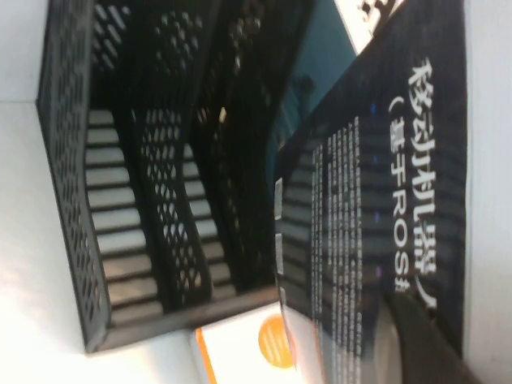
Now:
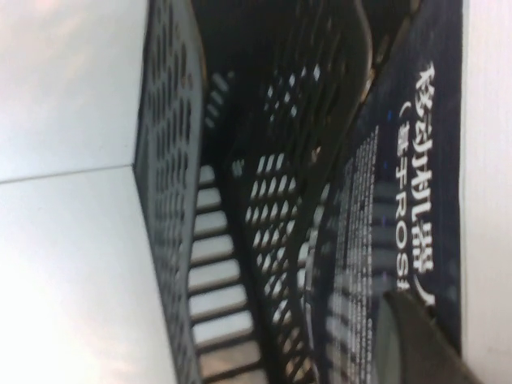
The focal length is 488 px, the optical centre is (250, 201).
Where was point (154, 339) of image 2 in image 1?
[46, 268]
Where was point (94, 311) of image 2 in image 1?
out of view
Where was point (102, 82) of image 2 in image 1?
[15, 15]
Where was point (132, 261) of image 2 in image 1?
[29, 200]
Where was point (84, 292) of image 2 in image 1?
out of view
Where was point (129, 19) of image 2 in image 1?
out of view
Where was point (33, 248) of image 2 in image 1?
out of view
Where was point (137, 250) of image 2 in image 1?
[34, 191]
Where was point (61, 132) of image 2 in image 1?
out of view
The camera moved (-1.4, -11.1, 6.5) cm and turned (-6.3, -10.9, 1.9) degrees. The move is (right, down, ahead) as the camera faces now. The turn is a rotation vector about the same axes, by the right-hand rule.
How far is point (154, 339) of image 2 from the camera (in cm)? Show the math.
In image 1: (46, 268)
Lens distortion: small
Corrected for the turn = (46, 268) rotated by (6.3, 10.9, -1.9) degrees = (151, 216)
Disparity in y = 216 - 339 = -123 px
Pixels from centre = 216 - 201 = 15 px
Depth = (focal length * move down - pixels from centre * move ahead) / disparity = (488 * (-11.1) - 15 * 6.5) / (-123) = (-5416.8 - 97.5) / (-123) = -5514.3 / (-123) = 44.8 cm
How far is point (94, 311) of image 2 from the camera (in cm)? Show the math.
In image 1: out of view, so can't triangulate
Estimated depth: about 44.6 cm
